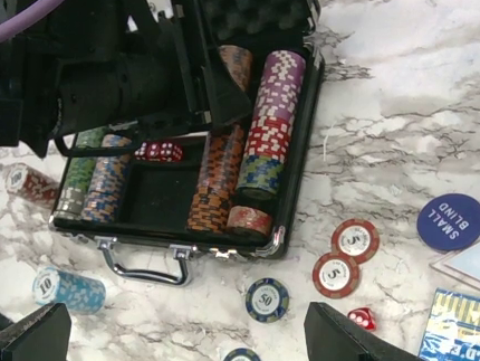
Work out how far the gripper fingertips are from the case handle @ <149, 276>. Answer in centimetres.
about 36 cm

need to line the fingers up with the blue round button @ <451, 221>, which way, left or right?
right

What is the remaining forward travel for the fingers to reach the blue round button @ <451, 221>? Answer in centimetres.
about 17 cm

